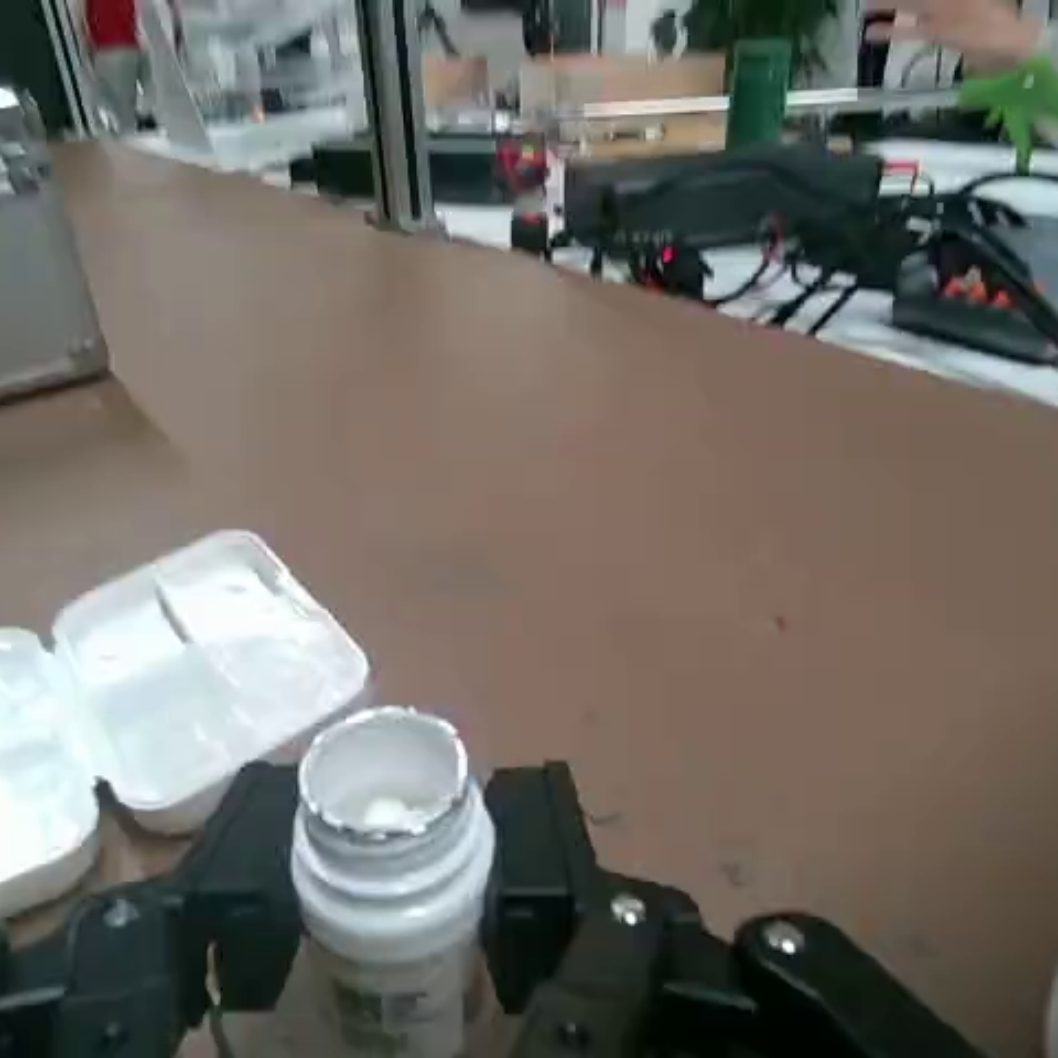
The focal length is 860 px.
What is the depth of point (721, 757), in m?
0.236
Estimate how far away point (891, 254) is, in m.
0.584
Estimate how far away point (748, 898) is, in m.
0.199
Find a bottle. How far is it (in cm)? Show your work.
Pixel: (395, 838)
Opposite edges: (294, 882), (486, 882)
Size in pixels = 486 − 294 = 192 px
Real size ≈ 2.6 cm
Distance = focal length × real size ÷ size in pixels = 860 × 2.6 ÷ 192 = 11.6 cm
